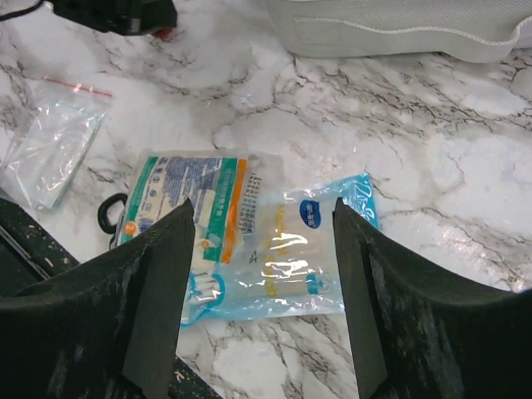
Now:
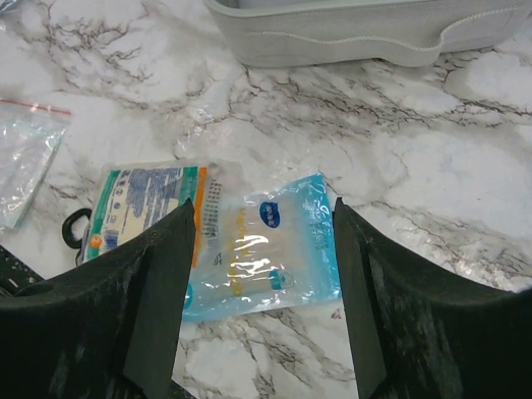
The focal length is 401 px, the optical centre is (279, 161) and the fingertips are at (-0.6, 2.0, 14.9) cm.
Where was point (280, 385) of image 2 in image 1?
[310, 394]
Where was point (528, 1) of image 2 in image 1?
out of view
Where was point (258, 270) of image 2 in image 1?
[294, 272]
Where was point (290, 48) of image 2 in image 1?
[342, 37]
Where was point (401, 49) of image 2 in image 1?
[468, 42]
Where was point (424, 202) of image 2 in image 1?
[481, 212]
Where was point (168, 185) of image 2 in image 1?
[205, 176]
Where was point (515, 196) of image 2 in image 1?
out of view
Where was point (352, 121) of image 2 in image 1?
[405, 119]
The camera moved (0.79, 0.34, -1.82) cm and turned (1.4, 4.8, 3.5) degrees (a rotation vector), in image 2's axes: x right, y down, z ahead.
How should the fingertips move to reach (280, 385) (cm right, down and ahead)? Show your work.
Match in image 1: (310, 394)
Lens distortion: small
With the camera's turn undone = (310, 394) rotated by (-1.4, -4.8, -3.5) degrees = (291, 405)
Parallax in y = 405 − 385 = 20 px
Pixels from centre = 405 − 161 = 244 px
Depth = (focal length × move down − pixels from centre × move ahead) / parallax = (401 × 0.34 − 244 × (-1.82)) / 20 = (136.34 − (-444.08)) / 20 = 580.42 / 20 = 29.0 cm
Right of the camera = (x − centre x) × depth / focal length = (280 − 279) × 29.0 / 401 = 0.1 cm
Down from the camera = (y − centre y) × depth / focal length = (385 − 161) × 29.0 / 401 = 16.2 cm
Offset = (right, down, depth) − fingertips = (0.1, 16.2, 29.0) − (-0.6, 2.0, 14.9) = (0.7, 14.2, 14.1) cm
Would the fingertips close on that exact spot? no
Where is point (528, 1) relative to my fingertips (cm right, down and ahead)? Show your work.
Match in image 1: out of view, so can't triangulate
Depth ≈ 26.2 cm
Right of the camera ≈ 16.5 cm
Down from the camera ≈ -10.6 cm
Offset = (right, down, depth) − fingertips = (16.5, -10.6, 26.2) − (-0.6, 2.0, 14.9) = (17.1, -12.6, 11.3) cm
Would the fingertips close on that exact spot? no
